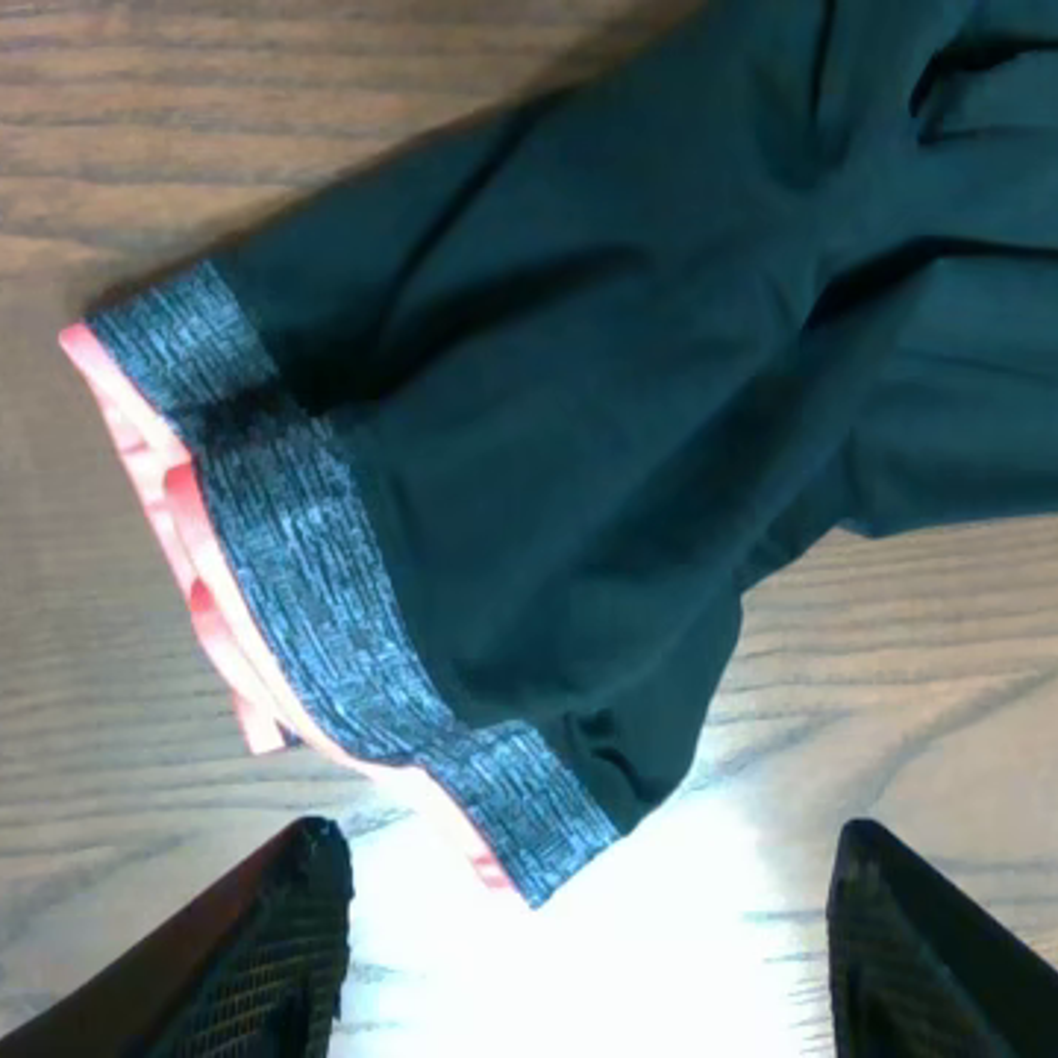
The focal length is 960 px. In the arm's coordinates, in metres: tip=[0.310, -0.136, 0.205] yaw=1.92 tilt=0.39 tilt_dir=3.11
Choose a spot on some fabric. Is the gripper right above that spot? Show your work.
Fabric: pixel (930, 263)
Going straight down, the gripper lands at: (475, 594)
Gap right in the picture ≈ 0.144 m
Gap up in the picture ≈ 0.101 m
Picture right, in the arm's axes = (cos(yaw), sin(yaw)) = (cos(1.92), sin(1.92)) = (-0.342, 0.940)
Picture up, in the arm's axes = (-sin(yaw), cos(yaw)) = (-0.940, -0.342)
Move = gap right × picture right + gap up × picture up = 0.144 × (-0.342, 0.940) + 0.101 × (-0.940, -0.342) = (-0.144, 0.101) m
Goal = tip + move = (0.310, -0.136) + (-0.144, 0.101) = (0.166, -0.035) m
Distance to move = √((-0.144)² + 0.101²) = 0.176 m
Lined up (within 0.02 m)? 0.176 ≥ 0.02, so no
